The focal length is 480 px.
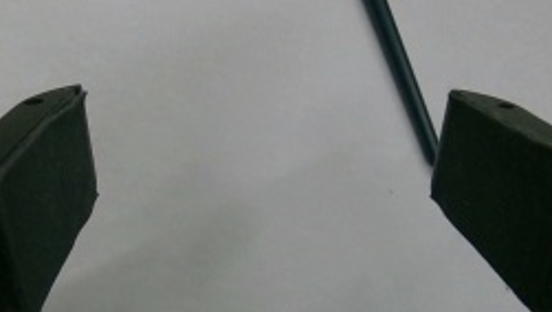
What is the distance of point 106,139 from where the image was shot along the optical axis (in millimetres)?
150

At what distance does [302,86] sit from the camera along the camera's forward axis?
0.17 metres

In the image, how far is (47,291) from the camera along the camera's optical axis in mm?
81

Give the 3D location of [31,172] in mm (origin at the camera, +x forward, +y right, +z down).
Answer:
(76, -41, 3)

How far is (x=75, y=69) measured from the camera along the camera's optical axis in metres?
0.16

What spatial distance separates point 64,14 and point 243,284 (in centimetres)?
11.7

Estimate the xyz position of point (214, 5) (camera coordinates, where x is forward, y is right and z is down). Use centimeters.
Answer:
(18.1, -2.4, -5.7)

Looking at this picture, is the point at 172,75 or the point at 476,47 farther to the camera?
the point at 476,47

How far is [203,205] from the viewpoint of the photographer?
0.14 metres

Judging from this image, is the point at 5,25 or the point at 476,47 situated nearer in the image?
the point at 5,25

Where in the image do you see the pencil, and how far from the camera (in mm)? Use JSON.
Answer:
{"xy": [381, 7], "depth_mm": 188}

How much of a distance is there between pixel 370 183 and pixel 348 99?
0.105ft

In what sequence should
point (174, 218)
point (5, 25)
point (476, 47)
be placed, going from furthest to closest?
point (476, 47) → point (5, 25) → point (174, 218)

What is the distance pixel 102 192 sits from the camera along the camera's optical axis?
14.2 cm

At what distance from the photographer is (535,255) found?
0.276ft

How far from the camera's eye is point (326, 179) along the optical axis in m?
0.15

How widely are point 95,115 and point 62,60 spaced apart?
26mm
